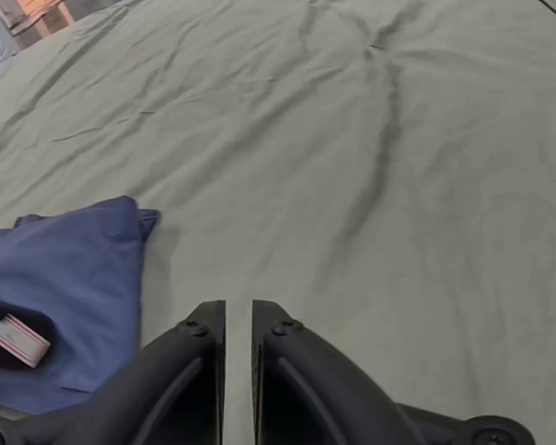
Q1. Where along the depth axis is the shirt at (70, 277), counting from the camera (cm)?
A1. I'd say 22.6 centimetres.

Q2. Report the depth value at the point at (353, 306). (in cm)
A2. I'd say 20.1 centimetres.

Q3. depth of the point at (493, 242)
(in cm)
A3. Somewhere near 19.6 centimetres.

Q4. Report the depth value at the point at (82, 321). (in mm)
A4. The point at (82, 321) sits about 214 millimetres away.

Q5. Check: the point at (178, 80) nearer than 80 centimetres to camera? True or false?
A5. True.

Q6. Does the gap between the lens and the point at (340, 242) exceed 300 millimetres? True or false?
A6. False.

